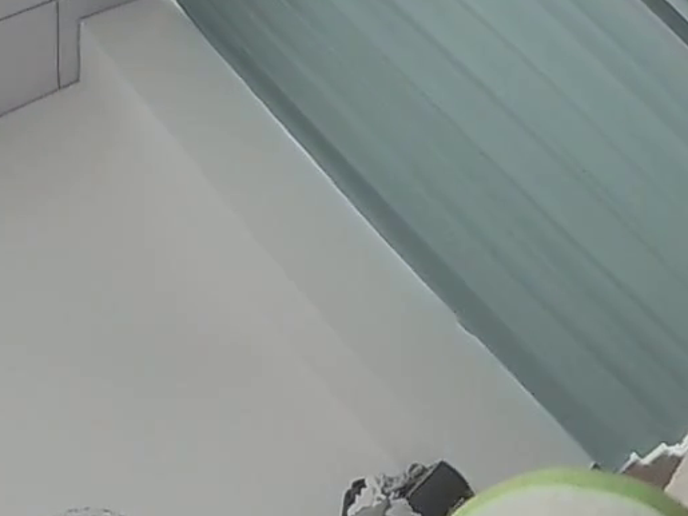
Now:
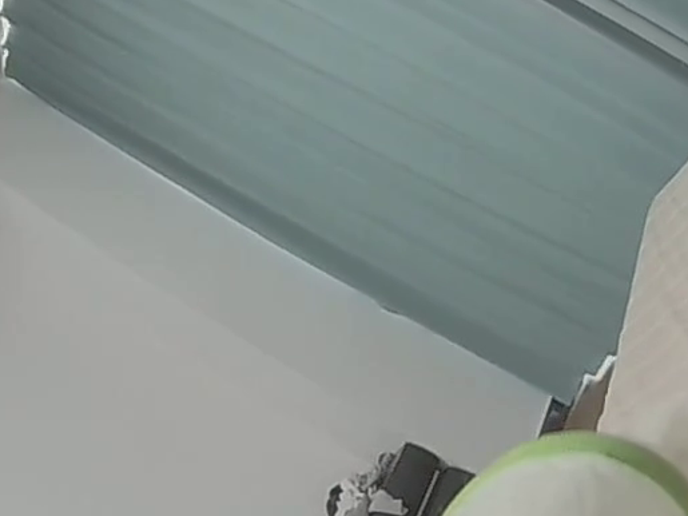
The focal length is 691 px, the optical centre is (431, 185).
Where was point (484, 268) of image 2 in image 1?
[572, 316]
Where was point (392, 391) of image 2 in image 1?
[443, 406]
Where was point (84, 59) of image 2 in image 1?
[248, 0]
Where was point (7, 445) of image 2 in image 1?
[64, 338]
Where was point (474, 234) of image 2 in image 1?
[574, 281]
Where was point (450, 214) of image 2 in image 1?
[557, 255]
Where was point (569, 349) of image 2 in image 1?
[629, 426]
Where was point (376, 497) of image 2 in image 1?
[396, 504]
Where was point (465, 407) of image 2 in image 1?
[510, 443]
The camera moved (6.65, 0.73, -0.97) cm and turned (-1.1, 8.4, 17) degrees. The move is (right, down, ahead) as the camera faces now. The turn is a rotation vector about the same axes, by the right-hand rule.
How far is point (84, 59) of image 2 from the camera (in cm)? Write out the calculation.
In image 1: (248, 0)
Lens distortion: too large to triangulate
Depth ≈ 257.7 cm
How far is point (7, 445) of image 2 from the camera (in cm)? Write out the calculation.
In image 1: (64, 338)
Lens distortion: too large to triangulate
Depth ≈ 228.8 cm
